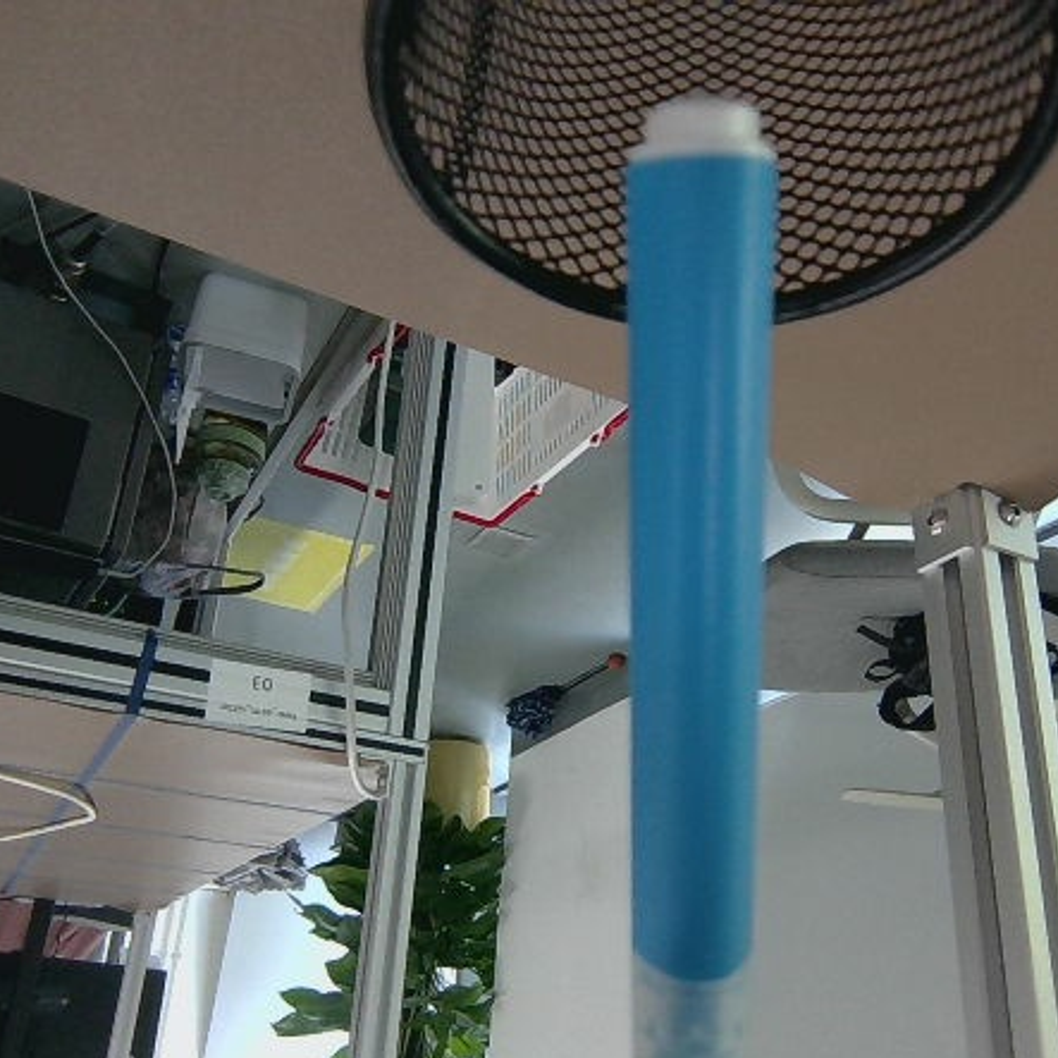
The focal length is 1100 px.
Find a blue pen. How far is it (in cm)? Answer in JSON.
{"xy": [698, 576], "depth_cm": 9.9}
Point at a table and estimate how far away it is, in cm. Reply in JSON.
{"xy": [68, 122], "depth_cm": 27.6}
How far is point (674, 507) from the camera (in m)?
0.097
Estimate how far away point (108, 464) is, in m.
1.367
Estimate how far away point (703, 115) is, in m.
0.090
